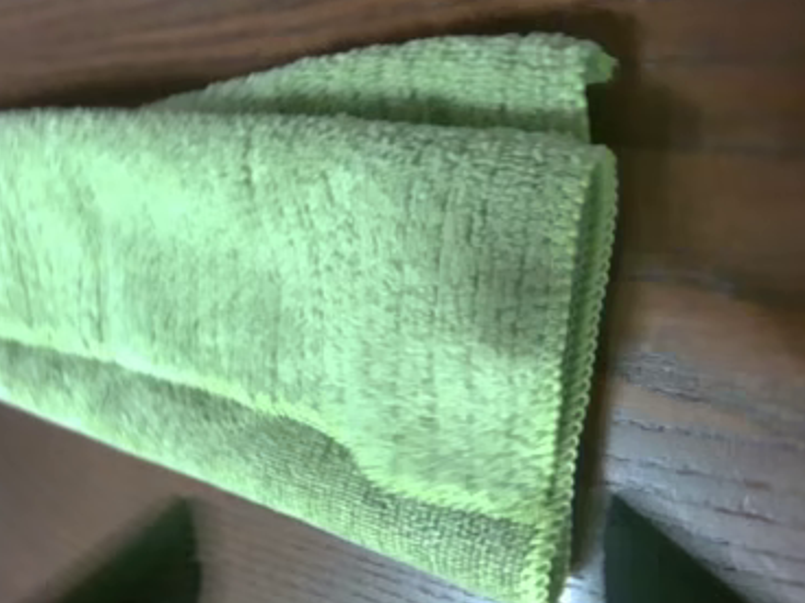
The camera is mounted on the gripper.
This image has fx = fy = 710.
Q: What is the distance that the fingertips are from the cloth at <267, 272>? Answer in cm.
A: 7.9
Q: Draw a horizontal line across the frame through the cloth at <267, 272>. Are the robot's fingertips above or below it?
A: below
